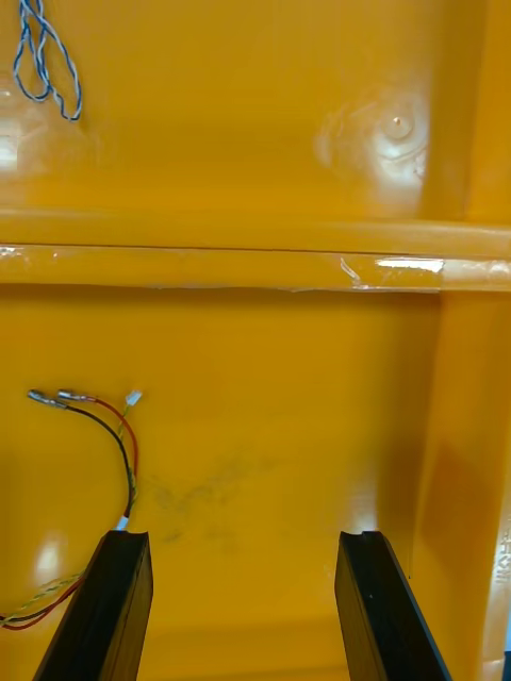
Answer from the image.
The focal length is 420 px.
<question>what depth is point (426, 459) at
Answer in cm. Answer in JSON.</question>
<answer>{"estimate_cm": 27.4}</answer>
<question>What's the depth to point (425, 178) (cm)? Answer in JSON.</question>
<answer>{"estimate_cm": 24.2}</answer>
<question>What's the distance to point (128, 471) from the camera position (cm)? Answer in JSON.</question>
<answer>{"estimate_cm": 25.1}</answer>
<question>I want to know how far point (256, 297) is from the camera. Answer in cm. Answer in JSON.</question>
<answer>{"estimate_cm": 24.3}</answer>
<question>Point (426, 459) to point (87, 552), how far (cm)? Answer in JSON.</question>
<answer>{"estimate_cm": 22.4}</answer>
